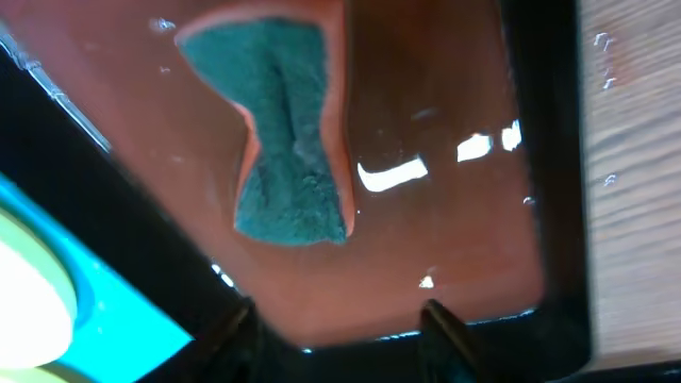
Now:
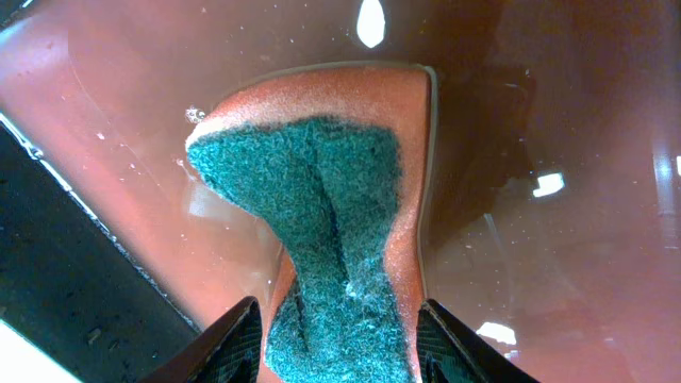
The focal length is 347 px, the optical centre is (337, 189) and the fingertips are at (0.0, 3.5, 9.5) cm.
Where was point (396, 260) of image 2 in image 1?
[328, 133]
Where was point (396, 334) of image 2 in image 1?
[331, 188]
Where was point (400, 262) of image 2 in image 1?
[331, 136]
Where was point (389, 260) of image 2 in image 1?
[324, 132]
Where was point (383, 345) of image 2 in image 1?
[322, 197]
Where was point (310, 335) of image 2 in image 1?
[270, 187]
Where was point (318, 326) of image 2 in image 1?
[277, 175]
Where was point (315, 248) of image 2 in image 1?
[272, 109]
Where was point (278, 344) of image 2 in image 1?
[246, 207]
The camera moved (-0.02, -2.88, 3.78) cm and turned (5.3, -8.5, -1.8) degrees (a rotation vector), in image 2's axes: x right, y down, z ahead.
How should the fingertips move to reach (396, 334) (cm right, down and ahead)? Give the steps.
Same point in image 1: (331, 188)
Lens distortion: small
Without the rotation = (331, 188) rotated by (-5.3, 8.5, 1.8) degrees = (382, 221)
Parallax in y = 221 - 334 = -113 px
Pixels from centre = 221 - 189 = 32 px
Depth = (focal length * move down - pixels from centre * move ahead) / parallax = (347 * (-2.88) - 32 * 3.78) / (-113) = (-999.36 - 120.96) / (-113) = -1120.32 / (-113) = 9.9 cm
Right of the camera = (x - centre x) * depth / focal length = (396 - 337) * 9.9 / 347 = 1.7 cm
Down from the camera = (y - centre y) * depth / focal length = (334 - 189) * 9.9 / 347 = 4.1 cm
From the fingertips = (right, down, depth) - fingertips = (1.7, 4.1, 9.9) - (0.0, 3.5, 9.5) = (1.7, 0.6, 0.4) cm
Would the fingertips close on that exact spot? yes
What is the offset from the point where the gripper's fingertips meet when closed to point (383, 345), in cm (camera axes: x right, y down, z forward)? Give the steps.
Same point in image 1: (322, 197)
Lens distortion: small
Without the rotation = (322, 197) rotated by (-5.3, 8.5, 1.8) degrees = (373, 230)
Parallax in y = 230 - 345 = -115 px
Pixels from centre = 230 - 189 = 41 px
Depth = (focal length * move down - pixels from centre * move ahead) / parallax = (347 * (-2.88) - 41 * 3.78) / (-115) = (-999.36 - 154.98) / (-115) = -1154.34 / (-115) = 10.0 cm
Right of the camera = (x - centre x) * depth / focal length = (383 - 337) * 10.0 / 347 = 1.3 cm
Down from the camera = (y - centre y) * depth / focal length = (345 - 189) * 10.0 / 347 = 4.5 cm
From the fingertips = (right, down, depth) - fingertips = (1.3, 4.5, 10.0) - (0.0, 3.5, 9.5) = (1.3, 1.0, 0.5) cm
Would the fingertips close on that exact spot? maybe
